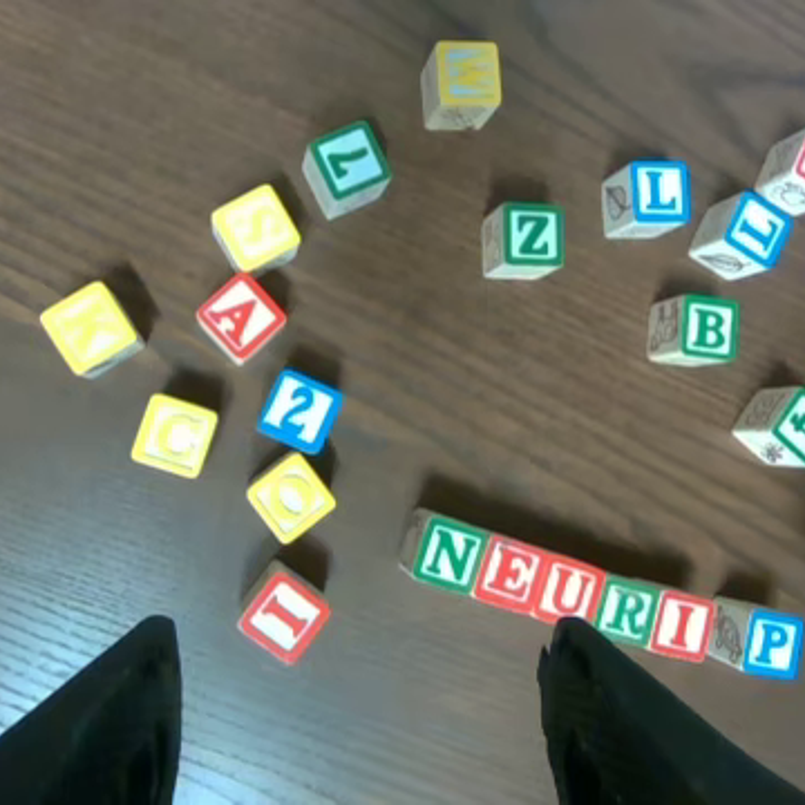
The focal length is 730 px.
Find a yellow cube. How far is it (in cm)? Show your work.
Position in the image: (289, 495)
Opposite edges: (270, 470), (311, 524)
Apparent span = √((311 - 270)² + (524 - 470)²) = 68 px
Physical span ≈ 2.9 cm
Depth = focal length × physical span / apparent span = 730 × 2.9 / 68 = 31.1 cm
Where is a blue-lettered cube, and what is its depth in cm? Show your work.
Position in the image: (745, 226)
Opposite edges: (705, 215), (778, 259)
Apparent span = √((778 - 705)² + (259 - 215)²) = 85 px
Physical span ≈ 4.2 cm
Depth = focal length × physical span / apparent span = 730 × 4.2 / 85 = 36.1 cm
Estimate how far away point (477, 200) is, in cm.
36.8
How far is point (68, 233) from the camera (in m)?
0.335
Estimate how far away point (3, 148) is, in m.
0.332
